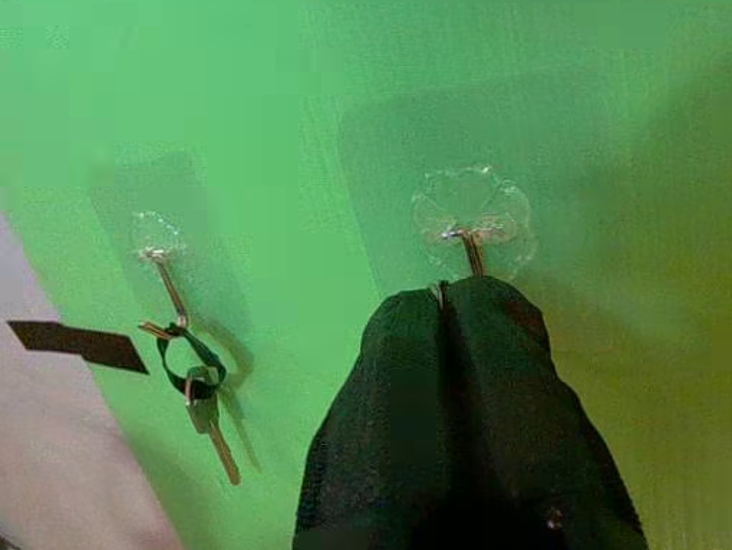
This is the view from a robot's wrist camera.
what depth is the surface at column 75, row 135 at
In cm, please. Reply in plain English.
The surface at column 75, row 135 sits about 17.0 centimetres away.
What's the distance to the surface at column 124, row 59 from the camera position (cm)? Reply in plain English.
14.1 centimetres.
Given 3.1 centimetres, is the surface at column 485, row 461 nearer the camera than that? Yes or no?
no
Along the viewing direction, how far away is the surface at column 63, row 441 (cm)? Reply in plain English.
Its depth is about 32.7 centimetres.
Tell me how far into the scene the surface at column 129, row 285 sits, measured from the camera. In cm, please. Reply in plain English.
Estimated at 19.5 centimetres.
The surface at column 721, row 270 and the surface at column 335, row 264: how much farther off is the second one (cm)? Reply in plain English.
I'd say 4.7 centimetres.
